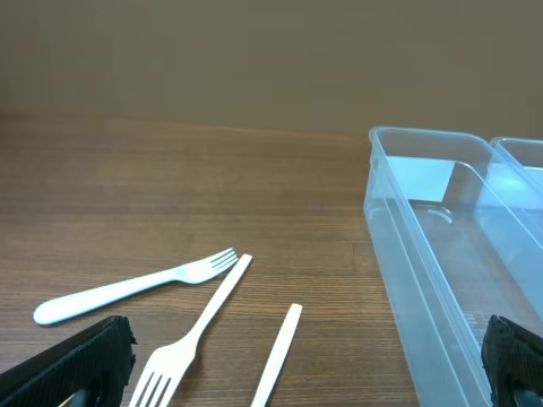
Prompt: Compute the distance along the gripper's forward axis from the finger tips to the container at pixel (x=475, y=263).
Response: 24.4 cm

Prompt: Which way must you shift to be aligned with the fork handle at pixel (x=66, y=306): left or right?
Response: Left

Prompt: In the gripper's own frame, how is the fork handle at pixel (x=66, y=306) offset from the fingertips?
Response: Left 18.9 cm, down 12.4 cm, forward 14.7 cm

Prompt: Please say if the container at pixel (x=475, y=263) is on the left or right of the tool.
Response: Right

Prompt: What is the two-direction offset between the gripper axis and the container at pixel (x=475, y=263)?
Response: Right 17.3 cm, down 15.1 cm

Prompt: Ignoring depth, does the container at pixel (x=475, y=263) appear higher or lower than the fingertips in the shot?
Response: Higher

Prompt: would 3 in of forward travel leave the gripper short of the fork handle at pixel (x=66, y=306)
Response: Yes

